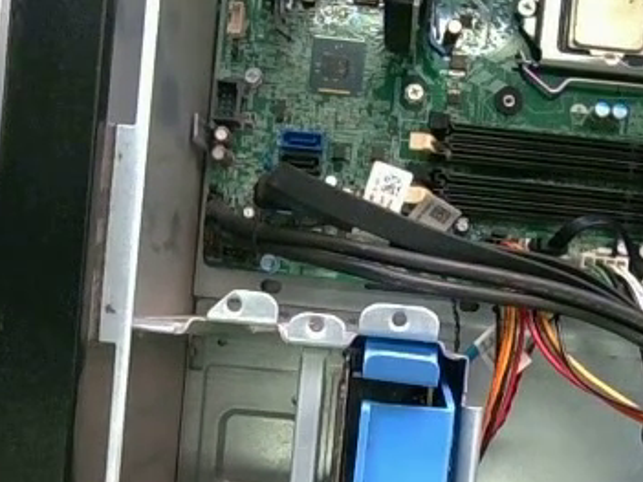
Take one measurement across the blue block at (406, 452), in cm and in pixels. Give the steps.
Physical span ≈ 2.1 cm
Endpoints: (358, 447), (451, 457)
Span in pixels = √((451 − 358)² + (457 − 447)²) = 94 px
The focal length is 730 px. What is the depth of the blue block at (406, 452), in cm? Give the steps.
Depth = focal length × physical span / span in pixels = 730 × 2.1 / 94 = 16.3 cm
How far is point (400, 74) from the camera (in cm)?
29.7
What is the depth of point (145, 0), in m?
0.146
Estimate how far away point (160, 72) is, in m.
0.222
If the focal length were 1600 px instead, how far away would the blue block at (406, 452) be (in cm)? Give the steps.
Depth = focal length × physical span / span in pixels = 1600 × 2.1 / 94 = 35.7 cm
